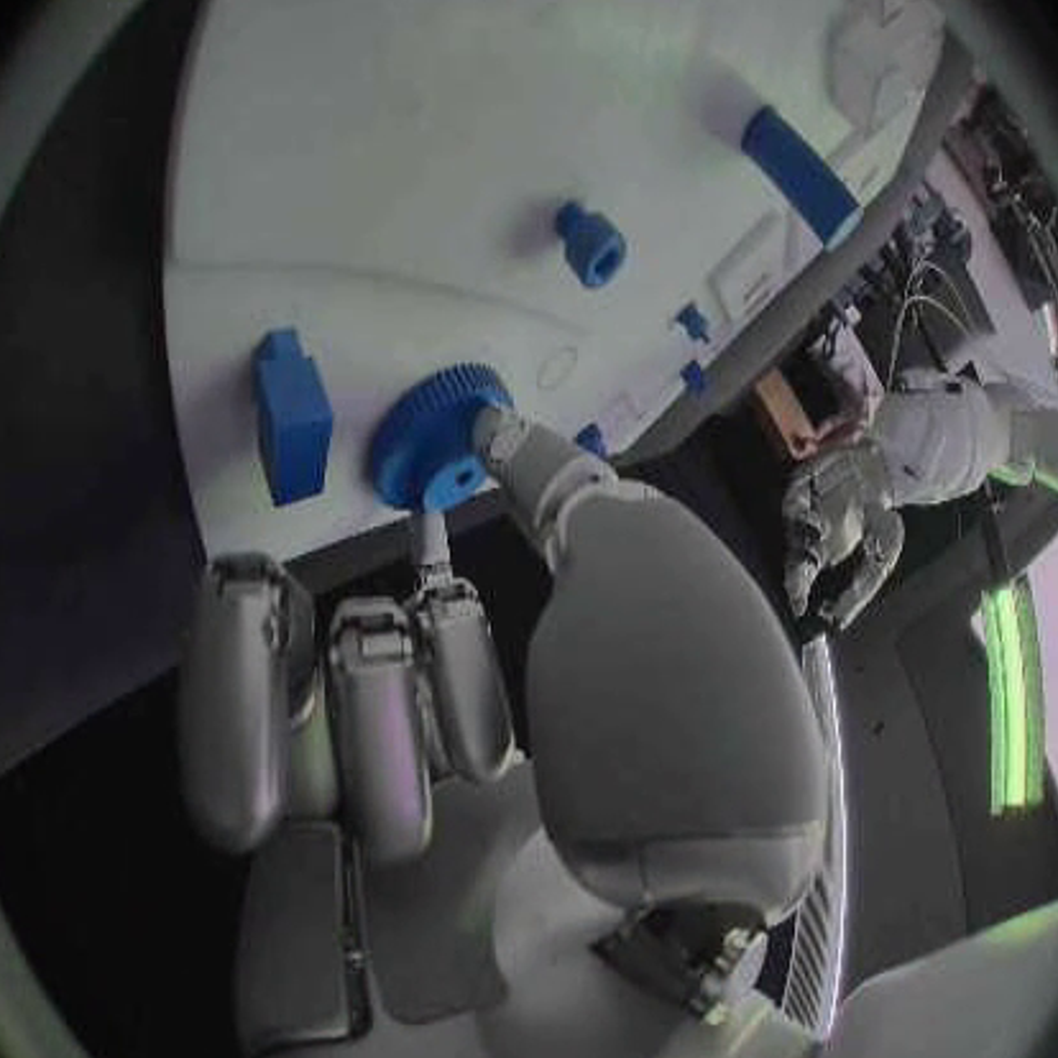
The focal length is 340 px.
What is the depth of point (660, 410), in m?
0.34
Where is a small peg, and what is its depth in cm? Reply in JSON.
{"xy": [591, 244], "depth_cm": 6.2}
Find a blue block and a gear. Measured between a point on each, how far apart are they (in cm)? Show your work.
Blue block: pixel (292, 415), depth ≈ 5.4 cm
Gear: pixel (443, 440), depth ≈ 11.6 cm
Gap across the image ≈ 1.9 cm
Depth gap = 11.6 - 5.4 = 6.2 cm
Straight-line distance = √(gap across the image² + depth gap²) = √(1.9² + 6.2²) = 6.5 cm
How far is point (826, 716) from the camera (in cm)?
188.0
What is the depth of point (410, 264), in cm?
7.0
